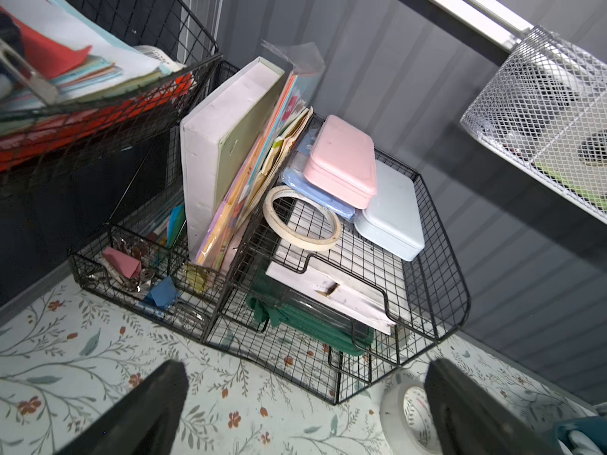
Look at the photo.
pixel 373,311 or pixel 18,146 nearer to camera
pixel 18,146
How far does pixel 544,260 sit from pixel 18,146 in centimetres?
about 71.1 cm
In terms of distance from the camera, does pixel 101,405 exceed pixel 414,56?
no
